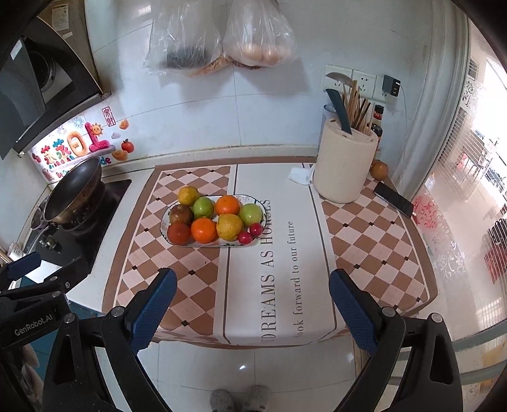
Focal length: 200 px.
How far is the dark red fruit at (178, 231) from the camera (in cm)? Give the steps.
True size ~ 5.3 cm
Edge pixels: (178, 221), (178, 245)
Apparent size = 245 - 221 = 24 px
Distance = focal length * true size / apparent size = 200 * 5.3 / 24 = 44.2 cm
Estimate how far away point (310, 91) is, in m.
0.487
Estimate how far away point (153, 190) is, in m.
0.608
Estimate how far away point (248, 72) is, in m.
0.449
